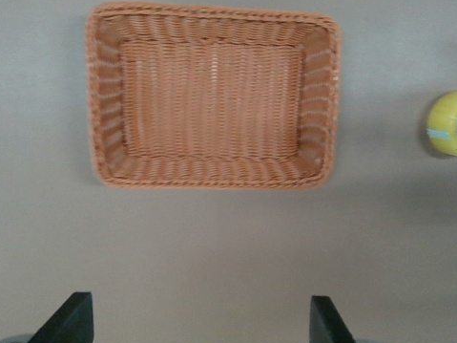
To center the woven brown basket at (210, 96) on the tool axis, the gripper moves 1.3 cm to the left and 14.9 cm up.
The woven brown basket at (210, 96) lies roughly 44.2 cm from the fingertips.
